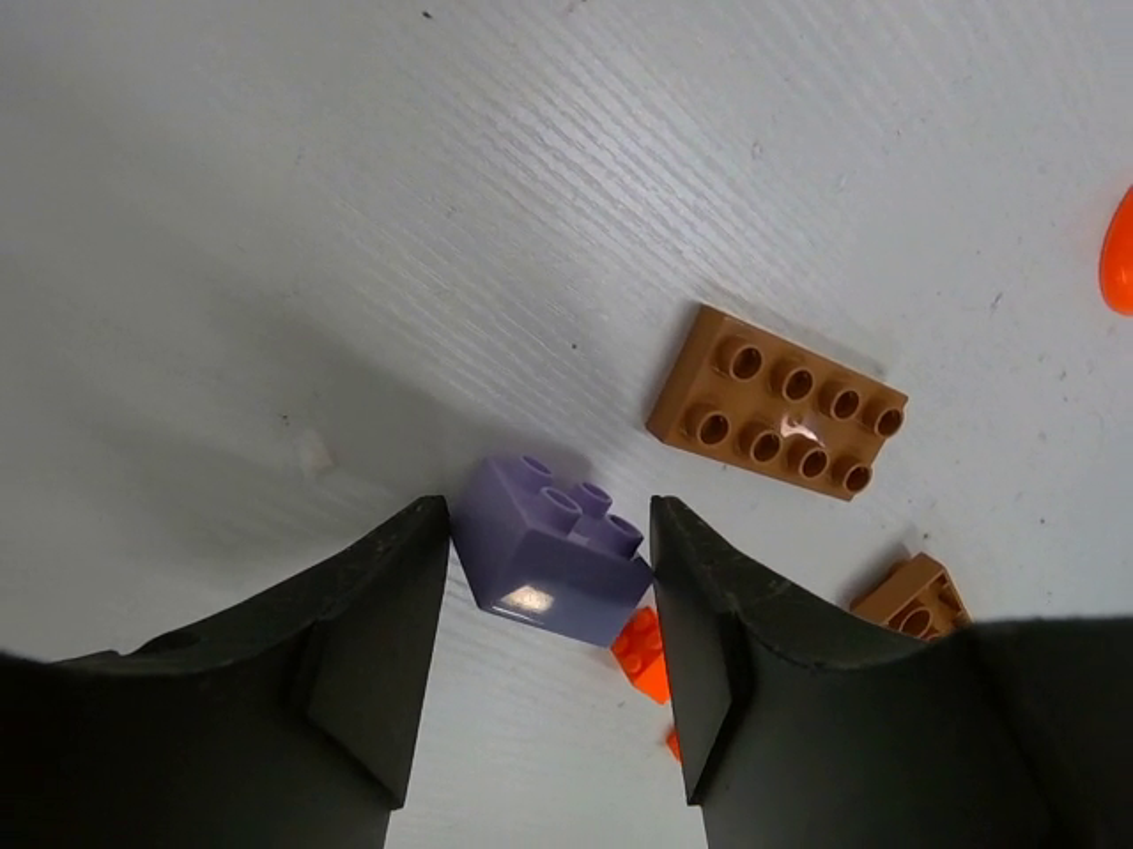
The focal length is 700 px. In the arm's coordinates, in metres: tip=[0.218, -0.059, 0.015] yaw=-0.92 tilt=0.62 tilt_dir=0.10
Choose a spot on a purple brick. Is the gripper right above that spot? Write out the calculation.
Purple brick: pixel (549, 566)
Going straight down, the gripper lands at: (544, 509)
Error right in the image ≈ -0.007 m
Error up in the image ≈ 0.000 m
Image right, in the arm's axes = (cos(yaw), sin(yaw)) = (cos(-0.92), sin(-0.92)) = (0.606, -0.796)
Image up, in the arm's axes = (-sin(yaw), cos(yaw)) = (0.796, 0.606)
Move = error right · image right + error up · image up = -0.007 · (0.606, -0.796) + 0.000 · (0.796, 0.606) = (-0.004, 0.006) m
Goal = tip + move = (0.218, -0.059) + (-0.004, 0.006) = (0.214, -0.053) m
Distance to move = √((-0.004)² + 0.006²) = 0.007 m
Lined up (within 0.02 m)? 0.007 < 0.02, so yes
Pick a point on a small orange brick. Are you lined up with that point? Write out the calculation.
Small orange brick: pixel (641, 646)
Going straight down, the gripper lands at: (544, 509)
Error right in the image ≈ 0.025 m
Error up in the image ≈ -0.046 m
Image right, in the arm's axes = (cos(yaw), sin(yaw)) = (cos(-0.92), sin(-0.92)) = (0.606, -0.796)
Image up, in the arm's axes = (-sin(yaw), cos(yaw)) = (0.796, 0.606)
Move = error right · image right + error up · image up = 0.025 · (0.606, -0.796) + (-0.046) · (0.796, 0.606) = (-0.021, -0.048) m
Goal = tip + move = (0.218, -0.059) + (-0.021, -0.048) = (0.197, -0.107) m
Distance to move = √((-0.021)² + (-0.048)²) = 0.052 m
Lined up (within 0.02 m)? 0.052 ≥ 0.02, so no
